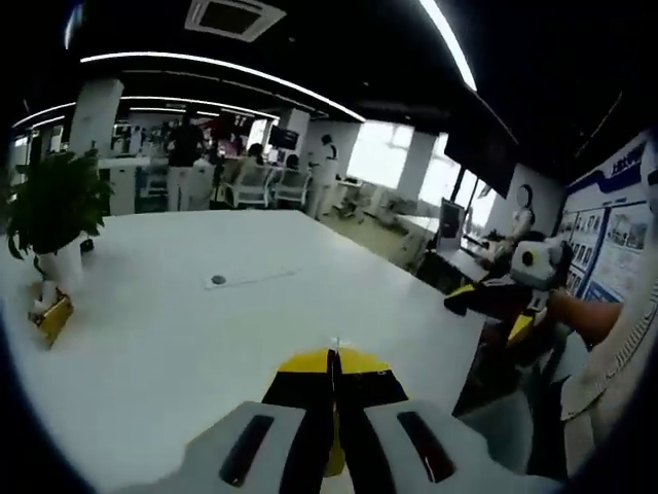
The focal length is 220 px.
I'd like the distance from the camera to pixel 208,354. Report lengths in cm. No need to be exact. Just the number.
31

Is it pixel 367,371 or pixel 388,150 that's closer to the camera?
pixel 367,371

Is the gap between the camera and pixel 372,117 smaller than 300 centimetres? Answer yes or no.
No

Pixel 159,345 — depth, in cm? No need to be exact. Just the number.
27

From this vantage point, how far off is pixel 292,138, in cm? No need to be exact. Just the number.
351

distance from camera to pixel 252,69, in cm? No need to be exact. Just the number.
277

